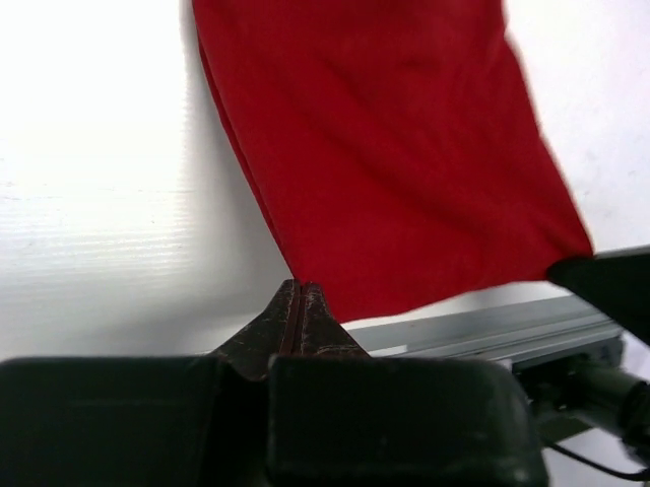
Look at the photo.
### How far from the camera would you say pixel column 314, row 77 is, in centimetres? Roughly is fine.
22

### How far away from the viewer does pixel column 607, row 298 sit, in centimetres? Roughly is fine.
23

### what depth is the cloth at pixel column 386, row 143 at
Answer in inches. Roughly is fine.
10

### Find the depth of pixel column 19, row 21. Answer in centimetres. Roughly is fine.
17

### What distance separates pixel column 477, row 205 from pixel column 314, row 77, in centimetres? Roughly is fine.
13

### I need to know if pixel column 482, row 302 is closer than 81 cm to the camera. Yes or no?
Yes.

